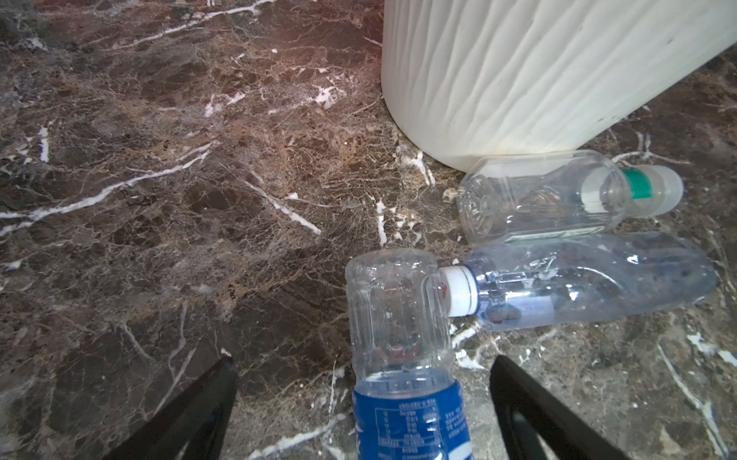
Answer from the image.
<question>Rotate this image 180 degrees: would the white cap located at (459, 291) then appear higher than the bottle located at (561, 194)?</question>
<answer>Yes.</answer>
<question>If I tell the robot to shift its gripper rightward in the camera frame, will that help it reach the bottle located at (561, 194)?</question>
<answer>Yes.</answer>
